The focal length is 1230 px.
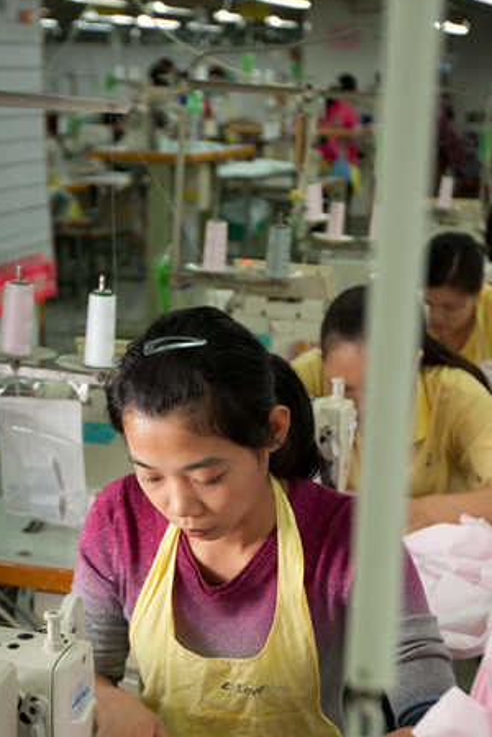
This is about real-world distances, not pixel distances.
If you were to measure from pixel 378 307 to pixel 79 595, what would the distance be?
4.85 feet

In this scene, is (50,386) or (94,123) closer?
(50,386)

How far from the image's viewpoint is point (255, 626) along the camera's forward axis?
1.90 metres

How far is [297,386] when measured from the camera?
80.8 inches

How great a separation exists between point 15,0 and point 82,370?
18.6 feet

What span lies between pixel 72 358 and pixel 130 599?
48.8 inches

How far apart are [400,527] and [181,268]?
4.24 meters

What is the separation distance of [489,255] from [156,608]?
498cm

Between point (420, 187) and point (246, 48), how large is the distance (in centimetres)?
455

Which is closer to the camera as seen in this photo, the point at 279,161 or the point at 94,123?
the point at 279,161

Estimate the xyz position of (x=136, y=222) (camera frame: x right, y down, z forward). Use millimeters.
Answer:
(-1106, -1461, 12641)

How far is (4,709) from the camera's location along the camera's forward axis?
4.99 ft

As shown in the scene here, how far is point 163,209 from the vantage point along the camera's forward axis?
10.2 metres

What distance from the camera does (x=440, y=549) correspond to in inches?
110

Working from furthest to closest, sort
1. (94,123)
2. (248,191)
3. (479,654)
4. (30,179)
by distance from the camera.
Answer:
(94,123), (248,191), (30,179), (479,654)

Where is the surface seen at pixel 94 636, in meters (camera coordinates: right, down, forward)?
(-0.26, 0.46, 2.07)

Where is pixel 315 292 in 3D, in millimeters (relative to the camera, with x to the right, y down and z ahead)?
(269, -287, 4830)

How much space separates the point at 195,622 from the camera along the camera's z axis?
1.94m

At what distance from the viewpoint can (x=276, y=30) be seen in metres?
20.2

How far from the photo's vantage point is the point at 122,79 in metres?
14.5

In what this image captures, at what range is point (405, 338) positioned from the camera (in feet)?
1.78

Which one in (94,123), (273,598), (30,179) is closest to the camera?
(273,598)

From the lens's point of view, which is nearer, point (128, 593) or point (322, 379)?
point (128, 593)
